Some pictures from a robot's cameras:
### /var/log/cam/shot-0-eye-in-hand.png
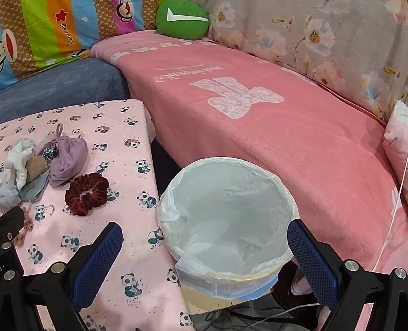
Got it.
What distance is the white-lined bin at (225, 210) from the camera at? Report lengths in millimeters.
Approx. 506 millimetres.

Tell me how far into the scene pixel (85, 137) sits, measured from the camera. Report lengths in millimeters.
Approx. 429 millimetres.

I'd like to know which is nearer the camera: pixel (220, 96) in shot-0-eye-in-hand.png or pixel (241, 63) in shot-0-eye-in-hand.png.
Pixel (220, 96) in shot-0-eye-in-hand.png.

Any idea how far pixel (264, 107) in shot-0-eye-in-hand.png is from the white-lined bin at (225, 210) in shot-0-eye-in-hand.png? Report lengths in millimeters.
Approx. 310 millimetres.

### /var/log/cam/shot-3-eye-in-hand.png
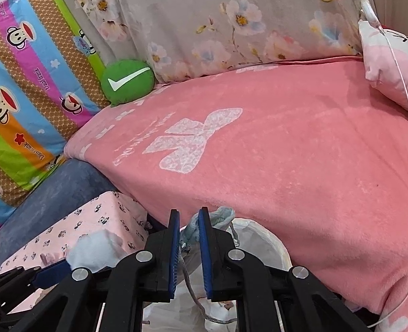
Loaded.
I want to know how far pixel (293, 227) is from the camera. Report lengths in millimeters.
Approx. 275 millimetres.

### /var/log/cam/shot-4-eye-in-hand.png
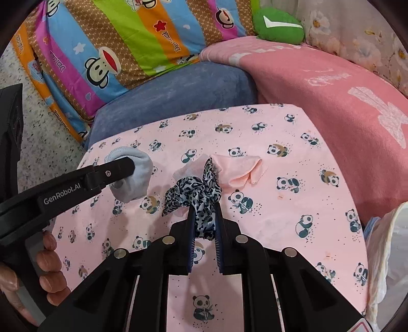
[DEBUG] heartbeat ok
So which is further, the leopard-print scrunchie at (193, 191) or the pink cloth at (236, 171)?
The pink cloth.

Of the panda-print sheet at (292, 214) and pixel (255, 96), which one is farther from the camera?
Pixel (255, 96).

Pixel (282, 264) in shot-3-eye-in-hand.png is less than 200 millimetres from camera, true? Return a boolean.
False

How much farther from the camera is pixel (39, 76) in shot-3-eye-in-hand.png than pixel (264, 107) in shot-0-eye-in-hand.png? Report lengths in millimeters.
242 millimetres.

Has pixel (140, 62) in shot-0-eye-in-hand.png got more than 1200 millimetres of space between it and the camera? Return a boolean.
False

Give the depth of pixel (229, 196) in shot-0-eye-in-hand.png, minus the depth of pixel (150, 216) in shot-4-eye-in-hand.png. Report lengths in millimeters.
253 millimetres.

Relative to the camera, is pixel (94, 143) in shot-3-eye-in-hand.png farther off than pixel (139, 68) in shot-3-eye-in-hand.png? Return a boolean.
False

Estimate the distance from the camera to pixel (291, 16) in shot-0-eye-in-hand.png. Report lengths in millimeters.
Approx. 712 millimetres.

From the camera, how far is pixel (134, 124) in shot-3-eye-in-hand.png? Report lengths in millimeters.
Approx. 810 millimetres.

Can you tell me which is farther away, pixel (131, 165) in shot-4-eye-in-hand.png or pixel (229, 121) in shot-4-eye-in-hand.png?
Pixel (229, 121) in shot-4-eye-in-hand.png.

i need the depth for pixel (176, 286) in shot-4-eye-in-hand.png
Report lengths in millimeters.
Approx. 155 millimetres.

